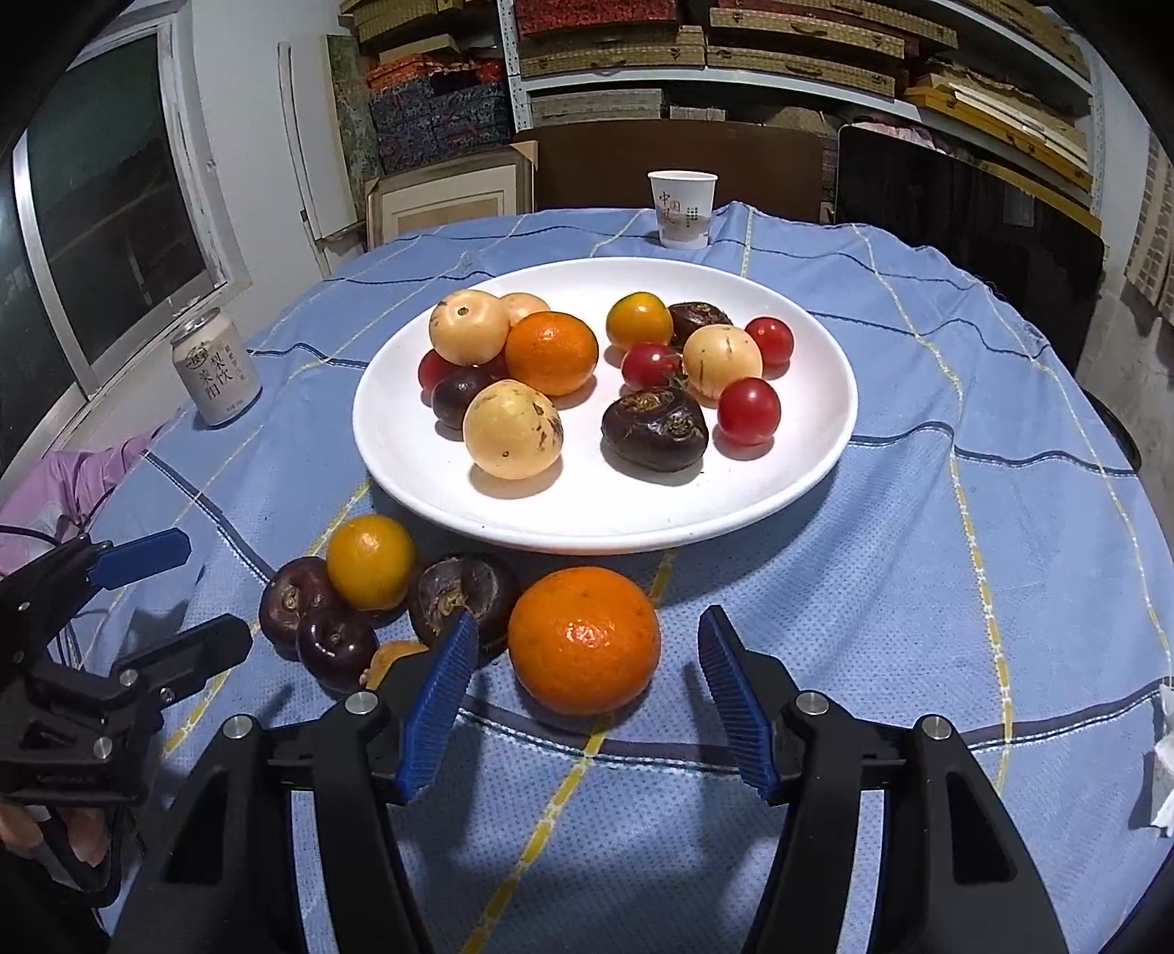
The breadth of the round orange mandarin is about 44 millimeters.
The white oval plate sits 156 millimeters from the camera.
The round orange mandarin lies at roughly 115 millimeters from the camera.
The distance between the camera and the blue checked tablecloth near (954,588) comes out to 143 millimeters.
